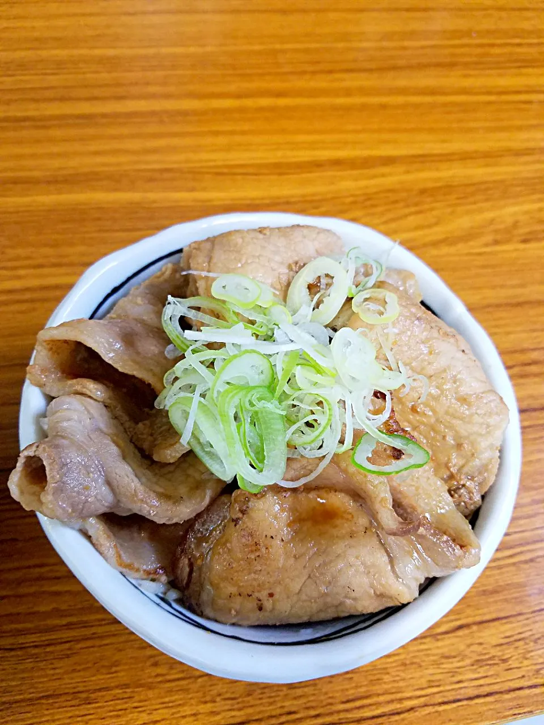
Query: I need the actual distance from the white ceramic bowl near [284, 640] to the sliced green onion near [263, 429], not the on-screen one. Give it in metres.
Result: It comes to 0.065 m.
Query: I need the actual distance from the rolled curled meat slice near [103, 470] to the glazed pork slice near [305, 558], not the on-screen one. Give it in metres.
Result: It comes to 0.067 m.
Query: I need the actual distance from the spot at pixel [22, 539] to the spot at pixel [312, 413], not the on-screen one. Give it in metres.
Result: It comes to 0.122 m.
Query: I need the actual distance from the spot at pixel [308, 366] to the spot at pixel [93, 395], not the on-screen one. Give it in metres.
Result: It comes to 0.066 m.
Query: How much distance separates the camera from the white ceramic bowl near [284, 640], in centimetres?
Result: Somewhere near 22.6 cm.
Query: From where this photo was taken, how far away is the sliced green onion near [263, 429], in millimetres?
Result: 218 mm from the camera.
